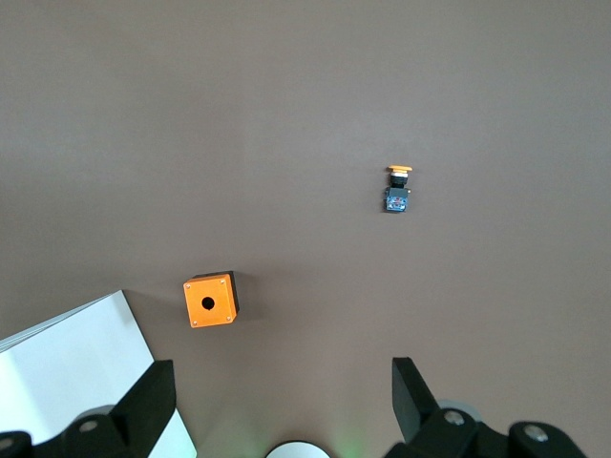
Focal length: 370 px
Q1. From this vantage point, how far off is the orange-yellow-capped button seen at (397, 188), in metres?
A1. 0.622 m

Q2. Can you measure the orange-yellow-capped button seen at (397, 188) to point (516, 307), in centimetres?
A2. 31.4 cm

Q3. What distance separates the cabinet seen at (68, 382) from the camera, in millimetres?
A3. 469 mm

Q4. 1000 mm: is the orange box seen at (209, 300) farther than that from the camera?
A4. nope

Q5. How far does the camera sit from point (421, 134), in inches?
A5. 25.1 in

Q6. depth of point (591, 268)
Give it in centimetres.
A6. 65.7 cm

